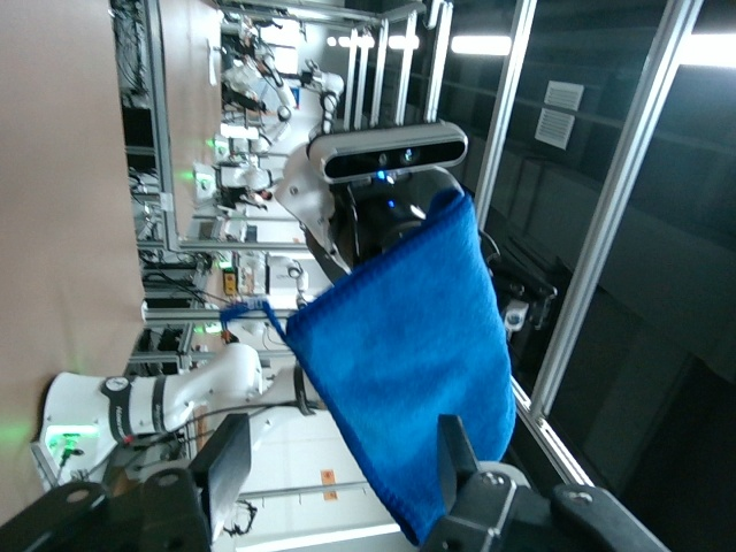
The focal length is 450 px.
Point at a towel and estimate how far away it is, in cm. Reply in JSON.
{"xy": [401, 357], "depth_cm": 22.9}
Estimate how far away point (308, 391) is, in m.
0.947
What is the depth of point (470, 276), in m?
0.240
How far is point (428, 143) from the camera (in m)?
0.291
